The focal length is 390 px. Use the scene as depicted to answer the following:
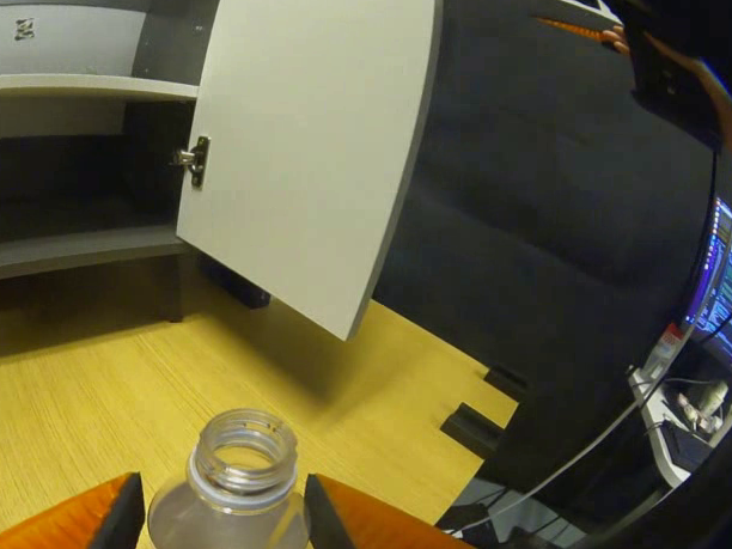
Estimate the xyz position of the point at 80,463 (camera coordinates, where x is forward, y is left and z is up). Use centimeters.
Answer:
(18.5, 19.4, -15.5)

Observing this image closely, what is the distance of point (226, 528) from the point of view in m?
0.088

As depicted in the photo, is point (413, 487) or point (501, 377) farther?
point (501, 377)

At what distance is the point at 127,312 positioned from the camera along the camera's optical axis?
1.289 ft

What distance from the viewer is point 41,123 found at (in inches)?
14.22

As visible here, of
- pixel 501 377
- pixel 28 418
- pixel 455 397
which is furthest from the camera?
pixel 501 377

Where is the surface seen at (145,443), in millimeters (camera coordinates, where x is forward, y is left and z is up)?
(232, 163, -150)

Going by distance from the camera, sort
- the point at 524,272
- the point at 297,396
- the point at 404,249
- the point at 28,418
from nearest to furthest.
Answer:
the point at 28,418, the point at 297,396, the point at 524,272, the point at 404,249

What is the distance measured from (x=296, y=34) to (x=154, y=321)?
38.3 centimetres

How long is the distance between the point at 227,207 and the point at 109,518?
0.293 m

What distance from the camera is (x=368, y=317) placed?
23.73 inches

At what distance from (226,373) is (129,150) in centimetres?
39.1

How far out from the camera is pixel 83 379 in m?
0.264

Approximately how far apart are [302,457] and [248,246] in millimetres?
208

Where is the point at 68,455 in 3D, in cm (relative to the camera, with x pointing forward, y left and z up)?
(18.6, 20.7, -15.1)

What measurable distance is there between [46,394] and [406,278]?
99.1 cm

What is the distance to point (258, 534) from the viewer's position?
9.2cm

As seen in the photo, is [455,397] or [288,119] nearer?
[288,119]

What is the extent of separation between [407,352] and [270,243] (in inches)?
12.31

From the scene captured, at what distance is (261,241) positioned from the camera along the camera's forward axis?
0.300 metres

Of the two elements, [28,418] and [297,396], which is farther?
[297,396]

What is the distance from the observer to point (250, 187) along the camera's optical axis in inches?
11.82

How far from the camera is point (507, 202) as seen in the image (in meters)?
0.975
